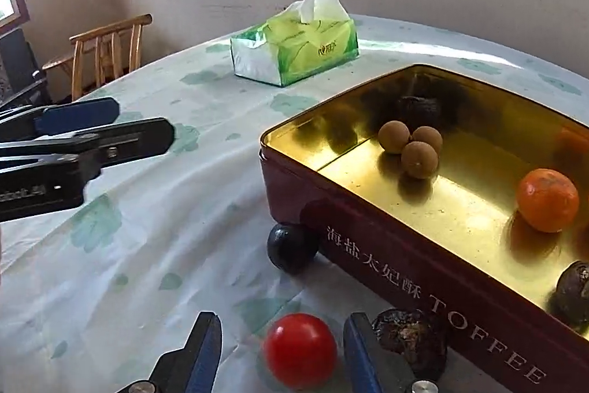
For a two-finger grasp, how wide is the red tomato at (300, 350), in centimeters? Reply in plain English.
To grasp the red tomato at (300, 350), the gripper must open about 2.8 centimeters.

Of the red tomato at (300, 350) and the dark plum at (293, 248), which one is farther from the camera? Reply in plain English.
Of the dark plum at (293, 248) and the red tomato at (300, 350), the one with the larger depth is the dark plum.

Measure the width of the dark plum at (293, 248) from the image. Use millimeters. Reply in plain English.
The dark plum at (293, 248) is approximately 26 millimeters in width.

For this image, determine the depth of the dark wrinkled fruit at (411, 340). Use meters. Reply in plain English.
From the lens, the dark wrinkled fruit at (411, 340) is about 0.122 meters away.

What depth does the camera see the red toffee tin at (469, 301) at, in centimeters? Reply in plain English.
The red toffee tin at (469, 301) sits 11.8 centimeters from the camera.

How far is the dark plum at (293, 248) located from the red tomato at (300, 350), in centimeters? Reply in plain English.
The dark plum at (293, 248) and the red tomato at (300, 350) sit about 6.0 centimeters from each other.

